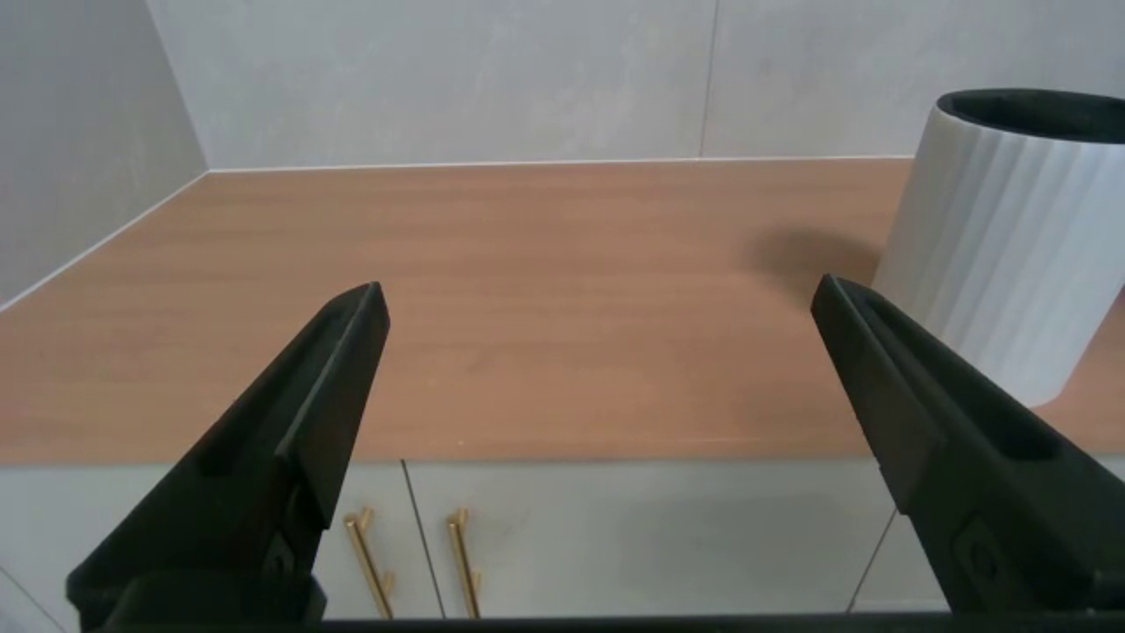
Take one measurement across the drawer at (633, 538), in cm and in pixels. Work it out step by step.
Physical size ≈ 35.9 cm
Edges: (428, 540), (880, 537)
Apparent size = sqrt((880 - 428)^2 + (540 - 537)^2) = 452 px
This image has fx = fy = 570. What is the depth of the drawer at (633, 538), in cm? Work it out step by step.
Depth = focal length * physical size / apparent size = 570 * 35.9 / 452 = 45.3 cm
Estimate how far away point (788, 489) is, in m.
0.409
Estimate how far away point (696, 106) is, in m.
0.810
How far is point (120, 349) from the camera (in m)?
0.466
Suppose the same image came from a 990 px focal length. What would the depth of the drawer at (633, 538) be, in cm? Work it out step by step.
Depth = focal length * physical size / apparent size = 990 * 35.9 / 452 = 78.6 cm
